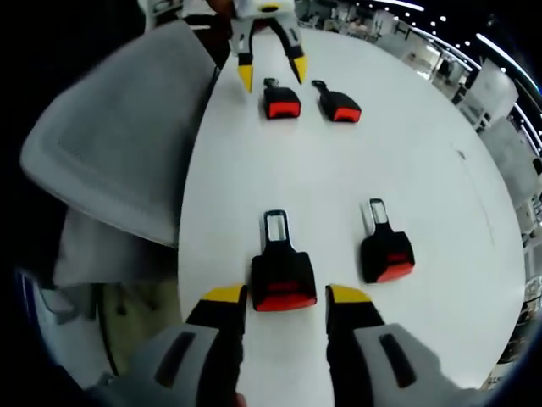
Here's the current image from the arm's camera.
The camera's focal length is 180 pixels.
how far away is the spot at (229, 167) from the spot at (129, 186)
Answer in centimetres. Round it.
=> 11 cm or so.
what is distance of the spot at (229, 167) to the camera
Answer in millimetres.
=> Approximately 200 mm.
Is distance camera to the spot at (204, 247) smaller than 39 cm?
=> Yep
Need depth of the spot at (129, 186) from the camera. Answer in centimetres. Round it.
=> That's 12 cm.
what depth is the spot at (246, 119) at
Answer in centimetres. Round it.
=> Depth: 24 cm.
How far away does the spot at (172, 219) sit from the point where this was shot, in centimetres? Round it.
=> I'd say 17 cm.
